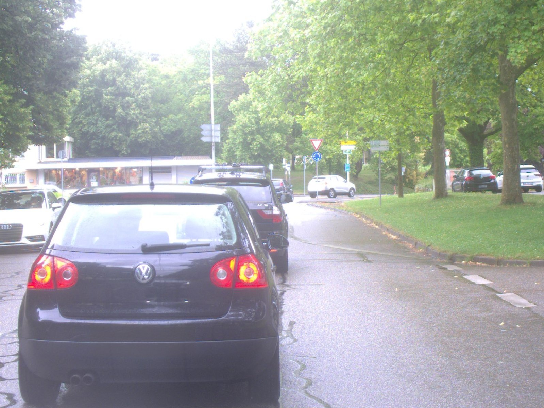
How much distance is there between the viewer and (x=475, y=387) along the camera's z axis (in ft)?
28.2

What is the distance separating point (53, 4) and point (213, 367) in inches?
806

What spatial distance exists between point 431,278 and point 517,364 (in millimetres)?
8049

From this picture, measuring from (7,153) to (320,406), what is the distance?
51123 millimetres

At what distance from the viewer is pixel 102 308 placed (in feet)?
23.5

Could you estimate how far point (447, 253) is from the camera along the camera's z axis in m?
23.0

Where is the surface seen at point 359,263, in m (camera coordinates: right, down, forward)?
(1.58, 1.07, 21.10)

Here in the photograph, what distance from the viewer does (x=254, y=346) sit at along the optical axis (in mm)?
7132

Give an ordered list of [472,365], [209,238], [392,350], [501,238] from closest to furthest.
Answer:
[209,238], [472,365], [392,350], [501,238]

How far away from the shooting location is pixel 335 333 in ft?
37.8

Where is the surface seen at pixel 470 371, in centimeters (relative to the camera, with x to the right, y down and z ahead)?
(160, 133, 939)

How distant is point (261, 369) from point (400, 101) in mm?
45983

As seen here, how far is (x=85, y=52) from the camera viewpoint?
2979 cm

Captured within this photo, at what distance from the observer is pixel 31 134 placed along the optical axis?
56.5 m

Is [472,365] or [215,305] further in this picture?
[472,365]

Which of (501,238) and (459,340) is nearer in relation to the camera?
(459,340)

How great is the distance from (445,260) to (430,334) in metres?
11.0

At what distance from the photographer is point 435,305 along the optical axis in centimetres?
1429

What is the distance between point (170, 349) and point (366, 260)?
1518 cm

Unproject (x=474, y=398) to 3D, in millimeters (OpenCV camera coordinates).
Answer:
(1430, 1366, 8245)

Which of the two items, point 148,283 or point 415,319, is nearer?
point 148,283

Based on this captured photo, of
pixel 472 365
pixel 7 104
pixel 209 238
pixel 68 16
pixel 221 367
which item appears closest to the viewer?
pixel 221 367

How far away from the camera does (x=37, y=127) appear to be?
56.8 m
